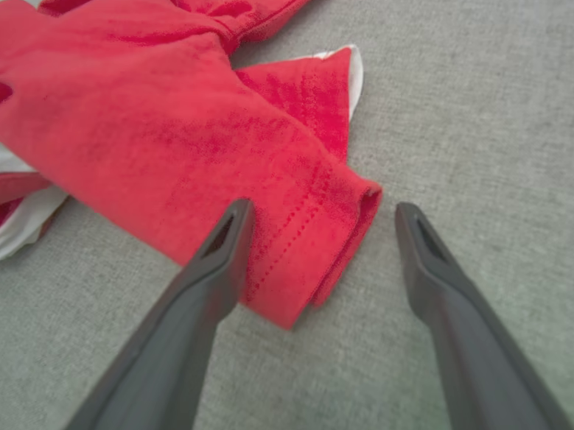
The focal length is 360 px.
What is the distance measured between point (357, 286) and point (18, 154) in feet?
0.345

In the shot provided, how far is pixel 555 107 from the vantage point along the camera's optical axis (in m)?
0.102

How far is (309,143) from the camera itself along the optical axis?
0.361 feet

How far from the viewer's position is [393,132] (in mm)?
119

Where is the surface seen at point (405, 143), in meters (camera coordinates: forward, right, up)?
(0.115, 0.040, 0.024)

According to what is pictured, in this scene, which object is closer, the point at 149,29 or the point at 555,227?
the point at 555,227

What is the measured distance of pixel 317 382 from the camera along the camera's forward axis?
0.306 ft

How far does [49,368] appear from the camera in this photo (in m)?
0.127

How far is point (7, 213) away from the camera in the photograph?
15.0cm

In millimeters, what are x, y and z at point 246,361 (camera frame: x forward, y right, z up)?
(103, -11, -40)

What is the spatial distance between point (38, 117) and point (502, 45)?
0.157 m

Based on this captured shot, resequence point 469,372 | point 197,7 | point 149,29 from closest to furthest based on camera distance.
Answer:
point 469,372 < point 149,29 < point 197,7

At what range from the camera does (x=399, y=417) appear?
8.3 cm

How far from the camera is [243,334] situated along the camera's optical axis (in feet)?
0.349

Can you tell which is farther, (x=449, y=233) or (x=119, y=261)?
(x=119, y=261)

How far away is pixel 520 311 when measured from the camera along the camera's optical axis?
0.083m

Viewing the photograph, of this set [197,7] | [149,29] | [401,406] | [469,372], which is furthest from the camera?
[197,7]

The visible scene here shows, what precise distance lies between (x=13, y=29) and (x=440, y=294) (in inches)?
7.11

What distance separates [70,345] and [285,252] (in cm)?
8.3

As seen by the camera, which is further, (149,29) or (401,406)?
(149,29)

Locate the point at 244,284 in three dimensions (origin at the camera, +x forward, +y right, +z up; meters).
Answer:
(0.101, -0.011, -0.019)

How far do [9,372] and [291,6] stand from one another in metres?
0.179

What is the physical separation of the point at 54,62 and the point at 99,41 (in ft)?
0.057
